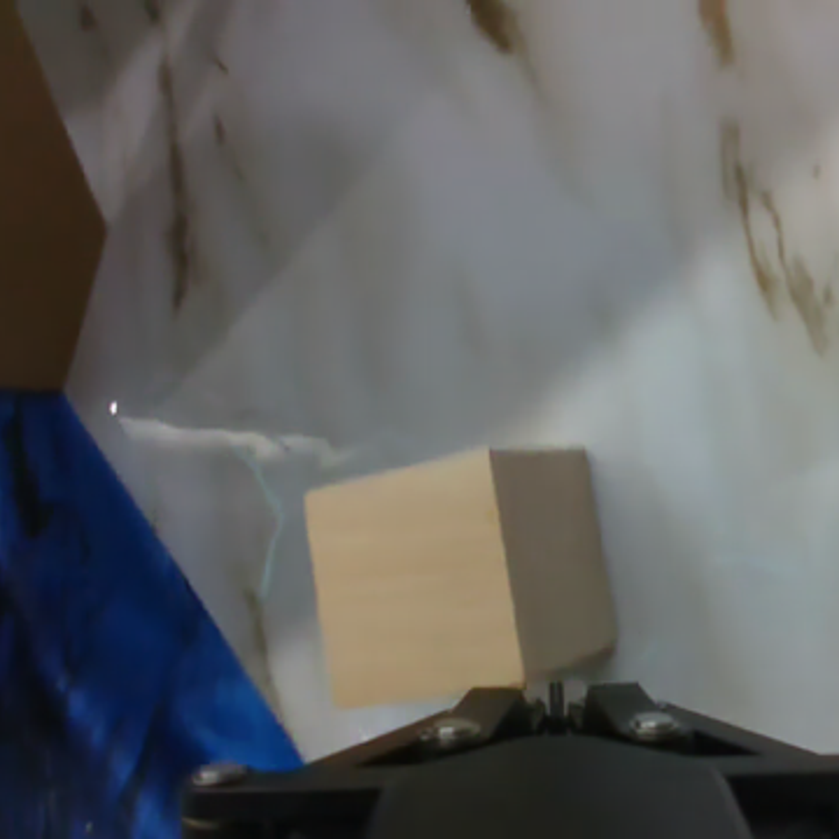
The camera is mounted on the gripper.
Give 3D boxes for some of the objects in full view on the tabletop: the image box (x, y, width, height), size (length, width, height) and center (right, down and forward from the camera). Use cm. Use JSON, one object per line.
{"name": "wooden block", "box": [305, 450, 310, 256], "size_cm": [6.1, 5.7, 6.0], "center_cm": [1.6, 4.3, 29.7]}

